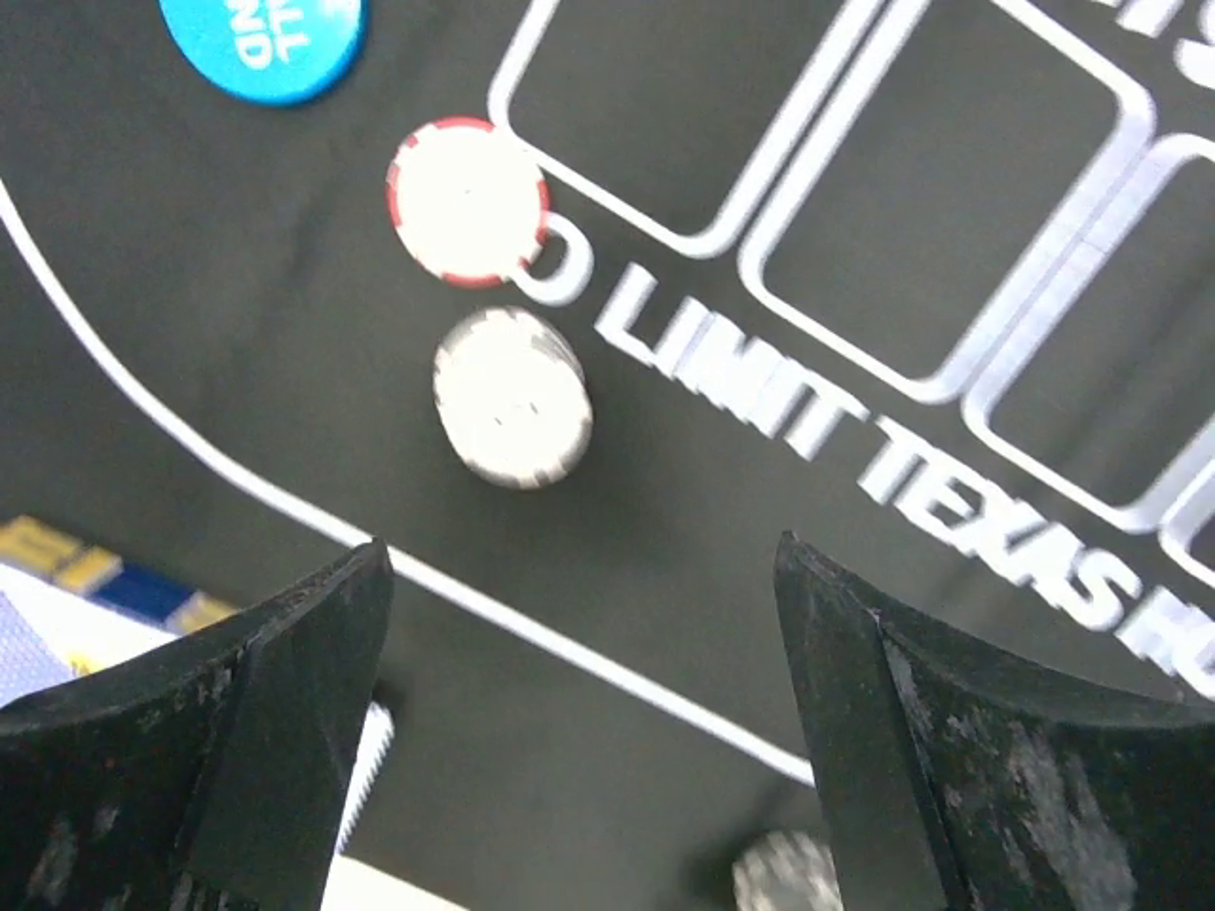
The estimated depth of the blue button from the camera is 18 centimeters.
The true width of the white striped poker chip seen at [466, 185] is 4 centimeters.
